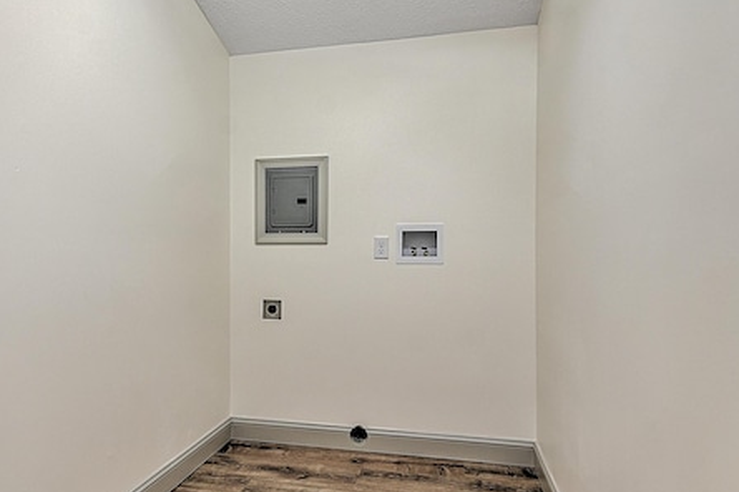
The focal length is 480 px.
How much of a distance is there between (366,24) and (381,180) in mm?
767

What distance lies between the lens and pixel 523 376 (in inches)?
95.6

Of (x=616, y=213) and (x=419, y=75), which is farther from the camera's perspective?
(x=419, y=75)

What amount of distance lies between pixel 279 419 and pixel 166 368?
82 cm

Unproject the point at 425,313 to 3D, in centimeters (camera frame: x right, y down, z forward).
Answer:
(28, 35, 250)

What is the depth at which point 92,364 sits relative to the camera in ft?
5.13

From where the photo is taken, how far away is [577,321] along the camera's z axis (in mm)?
1598

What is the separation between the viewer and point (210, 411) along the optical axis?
240 cm

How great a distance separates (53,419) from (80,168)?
2.61ft

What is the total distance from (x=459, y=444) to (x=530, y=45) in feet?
6.55

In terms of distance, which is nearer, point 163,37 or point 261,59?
point 163,37

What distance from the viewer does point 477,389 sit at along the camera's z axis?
2.46 metres

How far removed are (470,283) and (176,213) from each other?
4.78ft

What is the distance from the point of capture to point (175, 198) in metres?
2.11

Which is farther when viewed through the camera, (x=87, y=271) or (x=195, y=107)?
(x=195, y=107)

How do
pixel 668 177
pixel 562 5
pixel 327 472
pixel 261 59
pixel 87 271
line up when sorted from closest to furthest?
1. pixel 668 177
2. pixel 87 271
3. pixel 562 5
4. pixel 327 472
5. pixel 261 59

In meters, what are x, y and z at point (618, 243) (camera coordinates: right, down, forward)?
(0.59, 0.00, 1.21)

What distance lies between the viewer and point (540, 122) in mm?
2331

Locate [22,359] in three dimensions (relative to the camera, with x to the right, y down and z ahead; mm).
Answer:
(-984, 322, 1284)

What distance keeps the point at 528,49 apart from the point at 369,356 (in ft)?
5.65

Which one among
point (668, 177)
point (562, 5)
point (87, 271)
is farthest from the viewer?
point (562, 5)

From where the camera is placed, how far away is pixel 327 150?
2587 mm

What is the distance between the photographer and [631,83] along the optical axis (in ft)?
3.71
